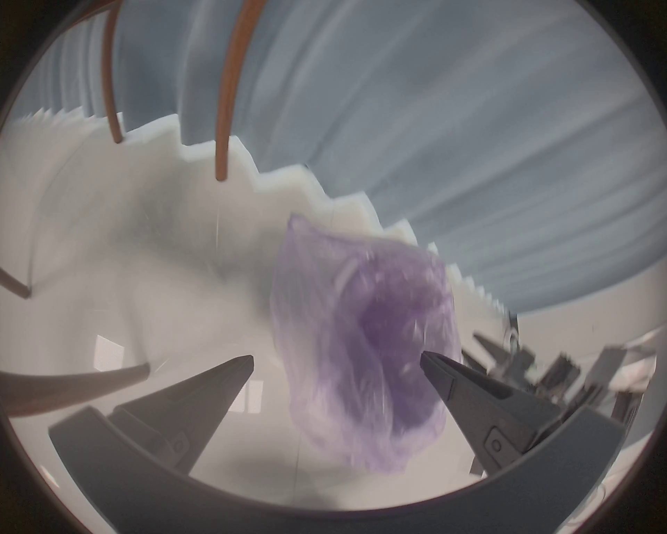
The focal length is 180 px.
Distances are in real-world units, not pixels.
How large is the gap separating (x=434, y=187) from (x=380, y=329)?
13.61 inches

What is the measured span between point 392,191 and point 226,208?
1.356 feet

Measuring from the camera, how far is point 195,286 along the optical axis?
281 millimetres

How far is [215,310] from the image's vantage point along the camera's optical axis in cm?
28.9

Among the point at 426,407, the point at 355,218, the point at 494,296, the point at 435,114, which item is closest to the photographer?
the point at 426,407

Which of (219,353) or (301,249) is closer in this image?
(301,249)

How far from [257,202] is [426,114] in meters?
0.41

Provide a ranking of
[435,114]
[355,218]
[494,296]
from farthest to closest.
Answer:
[494,296] → [355,218] → [435,114]

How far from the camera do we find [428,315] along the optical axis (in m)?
0.26

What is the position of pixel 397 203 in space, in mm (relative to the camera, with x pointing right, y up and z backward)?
(176, 176, -463)

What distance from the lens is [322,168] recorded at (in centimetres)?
42.7

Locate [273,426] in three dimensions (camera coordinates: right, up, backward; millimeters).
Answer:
(-114, -304, -266)

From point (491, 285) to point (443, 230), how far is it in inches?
30.62

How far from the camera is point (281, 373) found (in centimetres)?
31.4

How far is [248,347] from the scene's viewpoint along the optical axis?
0.30m

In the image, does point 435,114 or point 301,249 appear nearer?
point 301,249

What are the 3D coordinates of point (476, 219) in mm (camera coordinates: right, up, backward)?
(442, 149, -455)

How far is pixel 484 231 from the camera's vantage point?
0.55 m

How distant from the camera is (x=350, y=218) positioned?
0.55m

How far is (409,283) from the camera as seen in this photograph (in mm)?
251

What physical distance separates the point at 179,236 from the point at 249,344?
250 millimetres

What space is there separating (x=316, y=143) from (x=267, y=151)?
0.421 ft

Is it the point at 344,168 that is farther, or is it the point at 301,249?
the point at 344,168
